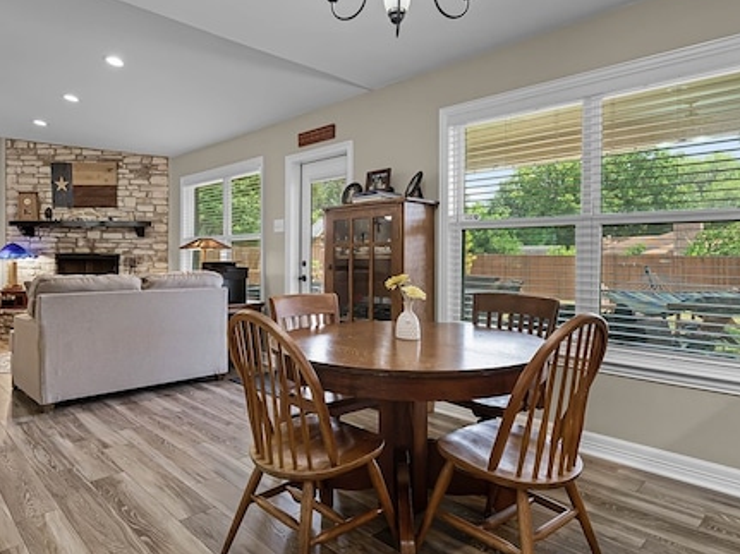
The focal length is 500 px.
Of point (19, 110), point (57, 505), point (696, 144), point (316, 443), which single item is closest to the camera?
point (316, 443)

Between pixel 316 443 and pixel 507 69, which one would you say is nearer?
pixel 316 443

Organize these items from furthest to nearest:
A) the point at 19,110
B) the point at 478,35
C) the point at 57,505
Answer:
the point at 19,110
the point at 478,35
the point at 57,505

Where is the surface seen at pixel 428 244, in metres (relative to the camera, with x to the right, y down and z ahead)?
(0.42, -0.24, 3.73)

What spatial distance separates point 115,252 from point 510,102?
6042mm

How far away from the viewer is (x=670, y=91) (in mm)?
2785

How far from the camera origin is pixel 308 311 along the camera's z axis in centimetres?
266

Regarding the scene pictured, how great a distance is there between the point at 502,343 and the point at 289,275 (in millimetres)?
3401

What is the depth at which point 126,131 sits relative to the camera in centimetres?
613

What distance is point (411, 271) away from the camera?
141 inches

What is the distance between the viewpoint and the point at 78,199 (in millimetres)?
6950

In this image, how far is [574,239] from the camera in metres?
3.13

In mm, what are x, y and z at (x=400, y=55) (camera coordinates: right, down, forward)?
(206, -1537, 3536)

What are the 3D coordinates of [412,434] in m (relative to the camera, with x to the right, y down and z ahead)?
(0.17, 0.66, 2.09)

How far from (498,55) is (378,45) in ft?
2.62

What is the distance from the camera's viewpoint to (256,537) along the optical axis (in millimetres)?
1924

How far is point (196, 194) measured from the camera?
22.6ft

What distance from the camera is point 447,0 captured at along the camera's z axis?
9.39 feet

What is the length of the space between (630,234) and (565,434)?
1.73 m

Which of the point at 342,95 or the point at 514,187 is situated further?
the point at 342,95

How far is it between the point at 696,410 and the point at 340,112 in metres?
3.48

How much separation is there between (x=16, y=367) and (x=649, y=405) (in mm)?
4420
